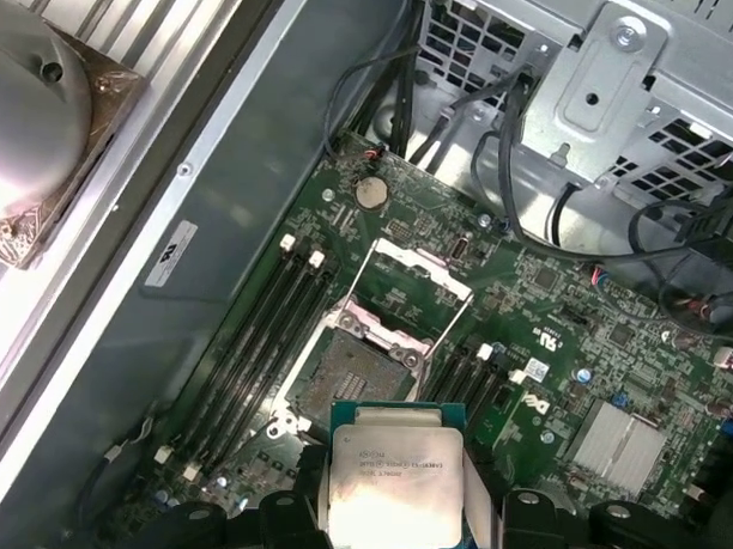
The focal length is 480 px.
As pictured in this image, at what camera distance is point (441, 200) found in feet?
1.000

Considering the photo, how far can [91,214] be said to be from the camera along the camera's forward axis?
333mm

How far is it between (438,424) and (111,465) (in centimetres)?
19.7

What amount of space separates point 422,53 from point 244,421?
0.257 metres

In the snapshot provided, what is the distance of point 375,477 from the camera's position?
15.2cm

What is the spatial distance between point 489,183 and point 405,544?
23.4 cm

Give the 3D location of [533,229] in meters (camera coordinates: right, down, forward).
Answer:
(0.111, -0.030, 0.316)

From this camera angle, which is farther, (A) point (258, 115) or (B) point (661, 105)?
(B) point (661, 105)

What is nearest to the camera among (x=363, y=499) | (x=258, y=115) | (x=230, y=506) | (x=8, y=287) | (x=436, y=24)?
(x=363, y=499)

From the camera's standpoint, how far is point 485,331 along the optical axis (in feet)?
0.975

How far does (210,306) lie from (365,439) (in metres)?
0.151

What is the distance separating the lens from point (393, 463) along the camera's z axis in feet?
0.501

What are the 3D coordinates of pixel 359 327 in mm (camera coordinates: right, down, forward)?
(-4, 33, 295)

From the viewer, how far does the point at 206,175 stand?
0.166 meters

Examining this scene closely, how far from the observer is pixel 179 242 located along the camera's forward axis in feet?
0.622

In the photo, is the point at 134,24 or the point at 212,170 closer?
the point at 212,170

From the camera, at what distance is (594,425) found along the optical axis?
0.919ft

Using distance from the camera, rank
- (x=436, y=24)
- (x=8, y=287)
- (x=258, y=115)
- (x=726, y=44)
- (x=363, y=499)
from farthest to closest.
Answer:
1. (x=8, y=287)
2. (x=436, y=24)
3. (x=726, y=44)
4. (x=258, y=115)
5. (x=363, y=499)

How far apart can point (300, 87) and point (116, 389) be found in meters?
0.161

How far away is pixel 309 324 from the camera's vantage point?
0.298 m

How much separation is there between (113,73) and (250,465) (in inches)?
11.00

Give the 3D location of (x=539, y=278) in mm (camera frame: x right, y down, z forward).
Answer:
(109, 2, 299)

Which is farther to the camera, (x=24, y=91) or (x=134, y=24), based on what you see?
(x=134, y=24)
